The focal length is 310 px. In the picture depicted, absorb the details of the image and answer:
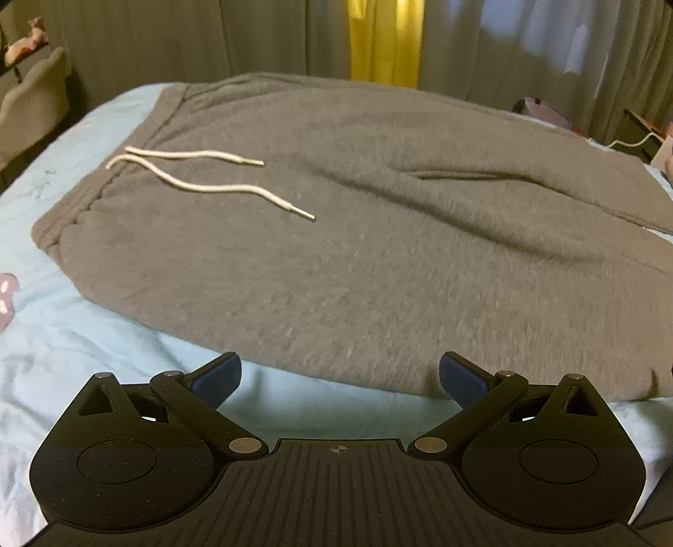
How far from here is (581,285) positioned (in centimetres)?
21.4

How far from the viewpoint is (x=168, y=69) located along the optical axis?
891mm

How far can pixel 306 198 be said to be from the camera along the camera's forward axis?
251 millimetres

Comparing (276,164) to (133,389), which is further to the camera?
(276,164)

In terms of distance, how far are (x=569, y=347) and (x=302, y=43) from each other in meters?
1.133

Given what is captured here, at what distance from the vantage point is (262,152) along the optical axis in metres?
0.281

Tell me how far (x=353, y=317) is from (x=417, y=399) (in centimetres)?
6.3

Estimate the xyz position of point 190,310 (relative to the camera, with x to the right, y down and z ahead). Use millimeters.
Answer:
(-94, 20, 190)

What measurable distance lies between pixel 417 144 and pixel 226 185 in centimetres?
18.6

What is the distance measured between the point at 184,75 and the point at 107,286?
1153mm

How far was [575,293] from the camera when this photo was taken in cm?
20.9

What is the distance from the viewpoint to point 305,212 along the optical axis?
0.790 ft

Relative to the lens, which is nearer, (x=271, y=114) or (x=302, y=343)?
(x=302, y=343)

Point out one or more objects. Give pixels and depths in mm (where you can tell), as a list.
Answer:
- yellow strip [385, 38]: 830 mm
- light blue bed sheet [84, 344]: 170 mm
- grey chair [33, 105]

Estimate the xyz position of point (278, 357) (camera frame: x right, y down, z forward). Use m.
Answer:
(-0.032, 0.045, 0.177)

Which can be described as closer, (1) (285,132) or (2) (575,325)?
(2) (575,325)

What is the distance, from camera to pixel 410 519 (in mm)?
41

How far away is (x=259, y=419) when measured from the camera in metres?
0.159
